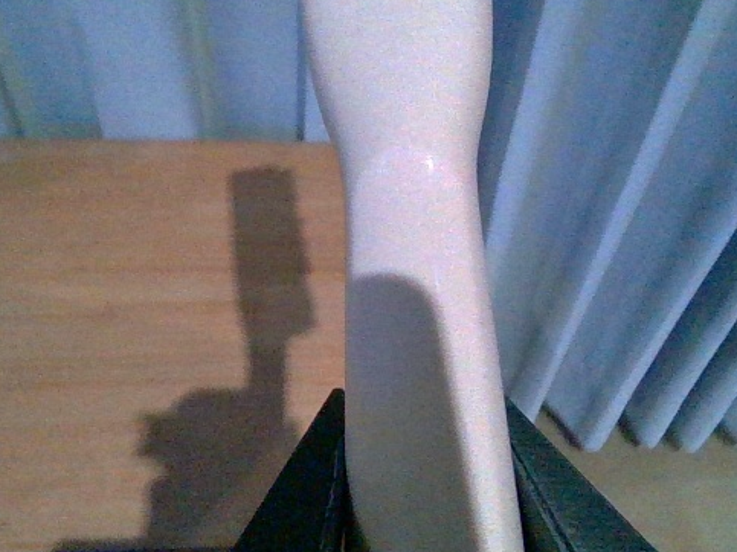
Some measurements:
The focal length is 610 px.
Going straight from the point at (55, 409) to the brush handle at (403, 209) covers 13.5 inches.
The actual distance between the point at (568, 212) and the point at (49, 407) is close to 21.8 inches.
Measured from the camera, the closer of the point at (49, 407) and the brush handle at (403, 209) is the brush handle at (403, 209).
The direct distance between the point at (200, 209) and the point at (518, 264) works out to 15.2 inches.
